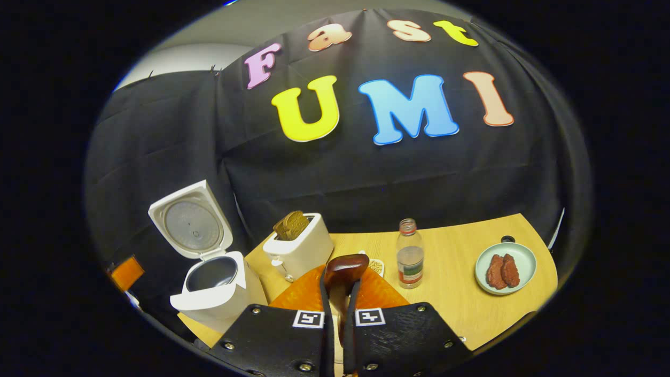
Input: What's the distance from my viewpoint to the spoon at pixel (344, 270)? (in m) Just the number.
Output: 0.095
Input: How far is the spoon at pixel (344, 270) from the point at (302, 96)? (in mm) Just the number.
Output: 824
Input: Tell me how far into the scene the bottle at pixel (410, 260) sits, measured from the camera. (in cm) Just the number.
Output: 28.7
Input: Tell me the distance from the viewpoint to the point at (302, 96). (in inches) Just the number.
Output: 27.1
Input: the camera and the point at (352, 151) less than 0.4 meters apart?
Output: no
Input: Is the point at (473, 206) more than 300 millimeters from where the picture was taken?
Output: yes
